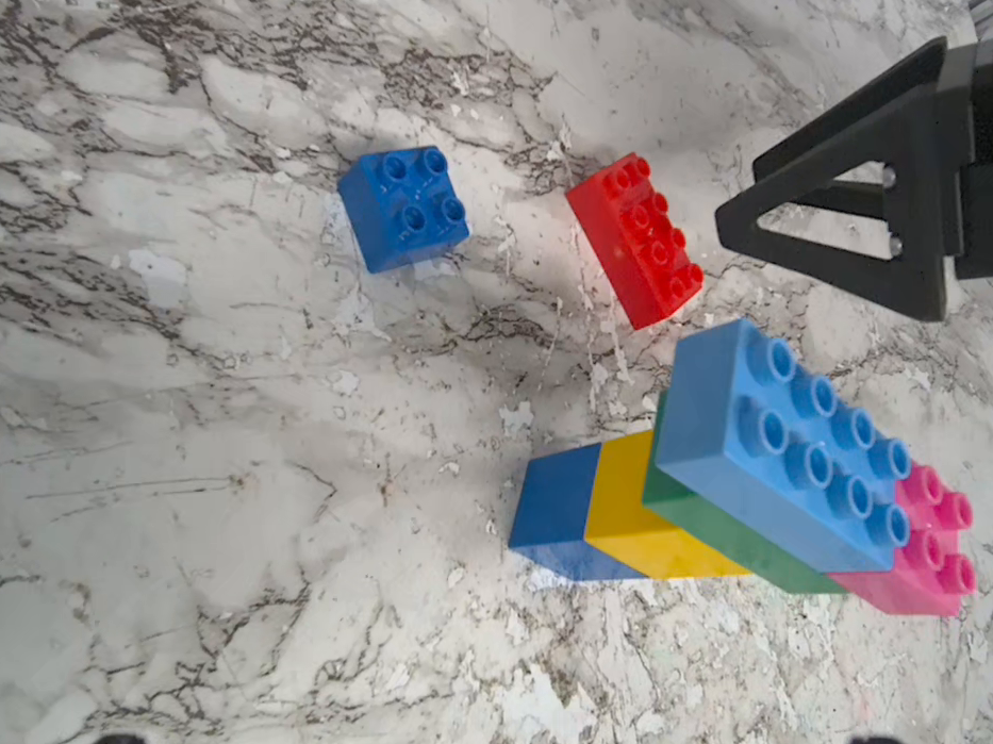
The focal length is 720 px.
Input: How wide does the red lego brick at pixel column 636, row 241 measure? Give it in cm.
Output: 3.5
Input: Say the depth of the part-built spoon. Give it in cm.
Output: 15.3
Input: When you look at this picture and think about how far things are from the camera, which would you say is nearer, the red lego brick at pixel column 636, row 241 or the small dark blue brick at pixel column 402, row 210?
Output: small dark blue brick
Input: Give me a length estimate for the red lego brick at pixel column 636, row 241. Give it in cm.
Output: 6.3
